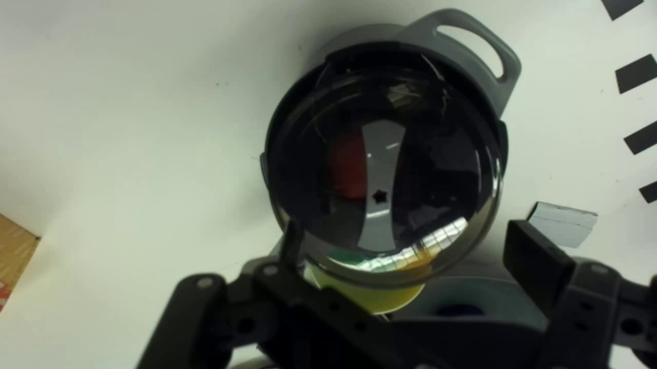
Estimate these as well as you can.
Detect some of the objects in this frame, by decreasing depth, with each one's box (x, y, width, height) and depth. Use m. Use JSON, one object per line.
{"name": "gray plastic piece", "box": [528, 202, 70, 46], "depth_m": 0.307}
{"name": "yellow bowl", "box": [307, 263, 117, 51], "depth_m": 0.241}
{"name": "glass pot lid", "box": [268, 67, 233, 221], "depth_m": 0.186}
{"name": "red object", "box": [328, 132, 38, 67], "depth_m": 0.185}
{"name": "gray plastic piece", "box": [358, 120, 47, 132], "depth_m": 0.176}
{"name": "gray plastic piece", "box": [394, 9, 127, 108], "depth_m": 0.158}

